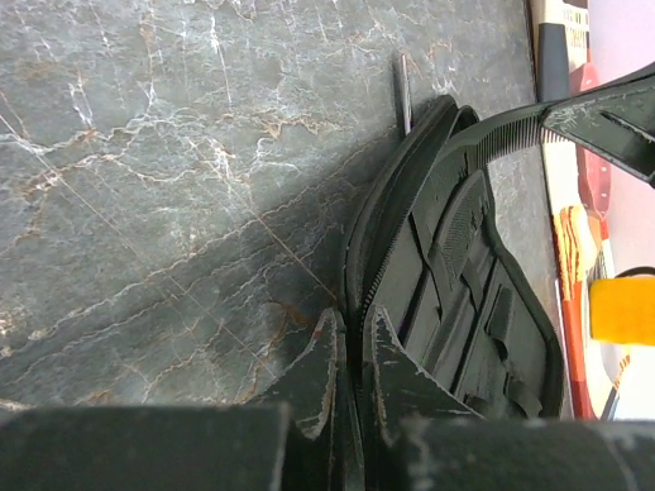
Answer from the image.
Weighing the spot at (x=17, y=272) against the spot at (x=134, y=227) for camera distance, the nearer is the spot at (x=17, y=272).
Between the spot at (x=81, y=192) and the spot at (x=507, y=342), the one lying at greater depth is the spot at (x=507, y=342).
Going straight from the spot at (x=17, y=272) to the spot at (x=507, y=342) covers 11.9 in.
